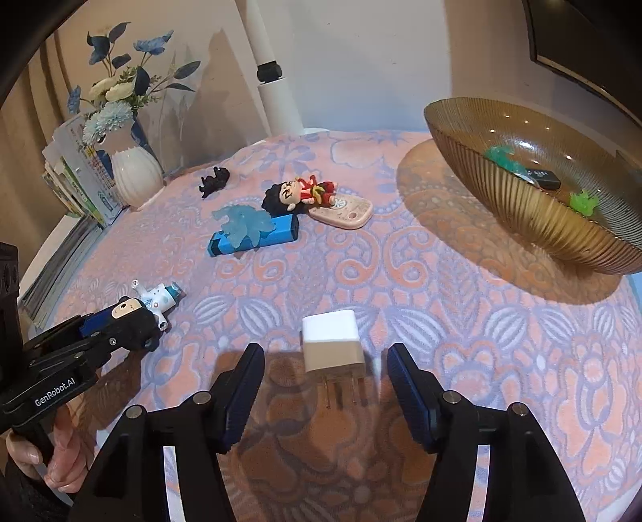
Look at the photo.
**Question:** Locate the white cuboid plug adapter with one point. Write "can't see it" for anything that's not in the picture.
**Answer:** x=332, y=345

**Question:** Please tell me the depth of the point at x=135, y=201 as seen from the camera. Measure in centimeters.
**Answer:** Approximately 33.1 cm.

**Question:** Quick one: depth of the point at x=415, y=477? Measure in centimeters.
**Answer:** Approximately 8.0 cm.

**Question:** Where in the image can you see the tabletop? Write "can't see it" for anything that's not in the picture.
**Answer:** x=441, y=289

